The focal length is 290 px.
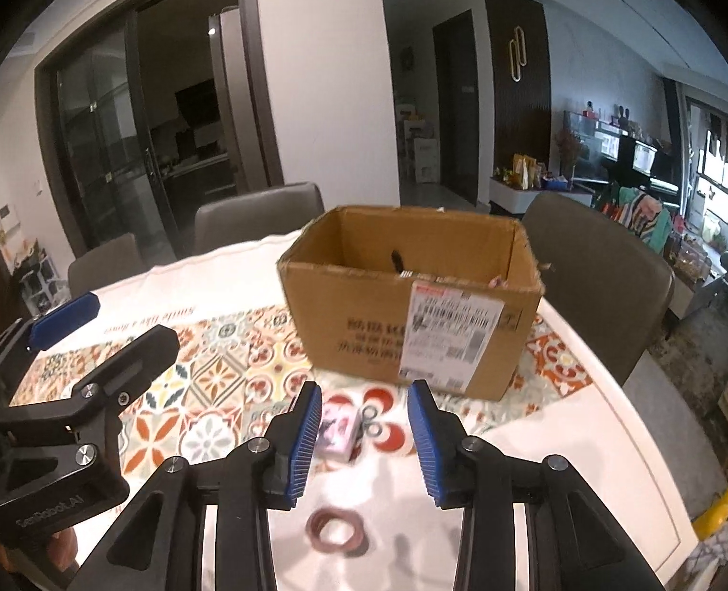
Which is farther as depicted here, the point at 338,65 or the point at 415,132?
the point at 415,132

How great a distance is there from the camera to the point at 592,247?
1.257ft

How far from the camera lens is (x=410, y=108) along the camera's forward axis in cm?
339.2

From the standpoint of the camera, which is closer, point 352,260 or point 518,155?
point 352,260

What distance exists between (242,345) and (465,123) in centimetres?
310.6

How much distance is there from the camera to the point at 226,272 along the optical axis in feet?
1.911

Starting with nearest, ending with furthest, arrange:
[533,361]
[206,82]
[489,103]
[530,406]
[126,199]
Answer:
1. [530,406]
2. [533,361]
3. [126,199]
4. [489,103]
5. [206,82]

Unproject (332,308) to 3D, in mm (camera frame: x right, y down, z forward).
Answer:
(-29, 12, 270)

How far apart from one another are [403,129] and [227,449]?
3.857 metres

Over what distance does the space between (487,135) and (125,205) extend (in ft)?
9.349

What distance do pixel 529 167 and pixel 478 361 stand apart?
2384 millimetres

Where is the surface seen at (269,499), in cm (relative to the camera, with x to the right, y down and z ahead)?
(-2.7, 5.8, 6.6)

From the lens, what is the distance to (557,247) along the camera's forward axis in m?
0.456

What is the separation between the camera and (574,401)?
26.2 centimetres

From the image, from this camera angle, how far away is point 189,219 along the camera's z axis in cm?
306.4

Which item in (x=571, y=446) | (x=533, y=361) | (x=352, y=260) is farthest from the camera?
(x=352, y=260)

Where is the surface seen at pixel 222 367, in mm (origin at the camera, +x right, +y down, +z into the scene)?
(-195, 97, 362)

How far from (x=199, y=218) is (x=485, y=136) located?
250.3 centimetres

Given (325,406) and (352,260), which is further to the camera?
(352,260)

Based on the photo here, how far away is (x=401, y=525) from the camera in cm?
19.3

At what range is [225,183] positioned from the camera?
2.974m

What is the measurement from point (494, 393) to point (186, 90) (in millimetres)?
3983

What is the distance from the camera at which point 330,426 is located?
0.838 feet
